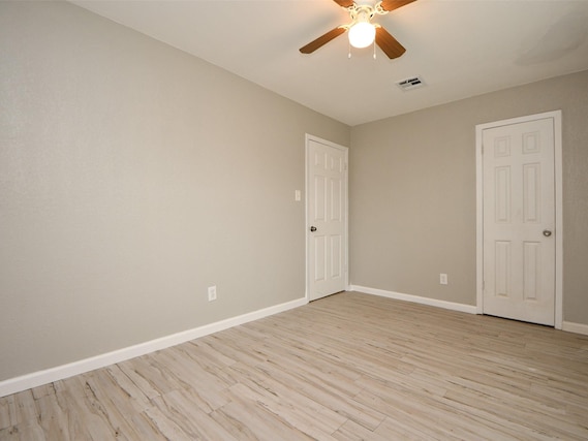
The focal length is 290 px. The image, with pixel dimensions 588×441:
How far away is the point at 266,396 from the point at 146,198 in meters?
1.70

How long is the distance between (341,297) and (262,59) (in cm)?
304

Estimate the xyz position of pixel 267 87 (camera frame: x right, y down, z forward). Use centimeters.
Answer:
(-30, -149, 325)

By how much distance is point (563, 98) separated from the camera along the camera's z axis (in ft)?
9.35

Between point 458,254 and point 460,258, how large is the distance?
0.17ft

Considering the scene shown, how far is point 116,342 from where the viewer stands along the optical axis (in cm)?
219

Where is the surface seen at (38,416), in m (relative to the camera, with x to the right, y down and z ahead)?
(-1.38, 1.06, 1.60)

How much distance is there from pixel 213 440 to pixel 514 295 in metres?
3.27

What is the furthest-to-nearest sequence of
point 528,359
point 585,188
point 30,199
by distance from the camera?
point 585,188 > point 528,359 > point 30,199

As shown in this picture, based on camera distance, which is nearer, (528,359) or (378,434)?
(378,434)

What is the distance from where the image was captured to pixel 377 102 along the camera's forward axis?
3588mm

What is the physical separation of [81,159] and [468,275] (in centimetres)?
395

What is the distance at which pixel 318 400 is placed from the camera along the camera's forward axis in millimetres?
1733

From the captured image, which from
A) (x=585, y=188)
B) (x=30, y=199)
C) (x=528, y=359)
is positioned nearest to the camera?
(x=30, y=199)

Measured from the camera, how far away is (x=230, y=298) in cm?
293

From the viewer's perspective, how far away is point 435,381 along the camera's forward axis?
192cm

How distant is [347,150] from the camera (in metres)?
4.45

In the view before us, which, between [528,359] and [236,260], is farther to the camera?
[236,260]

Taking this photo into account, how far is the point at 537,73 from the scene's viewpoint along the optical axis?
283 cm

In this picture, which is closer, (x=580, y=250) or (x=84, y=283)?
(x=84, y=283)

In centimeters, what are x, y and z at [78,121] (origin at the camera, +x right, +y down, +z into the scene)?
(-149, -69, 203)

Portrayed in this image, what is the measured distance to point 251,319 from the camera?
10.2 ft

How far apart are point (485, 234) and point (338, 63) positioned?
97.9 inches
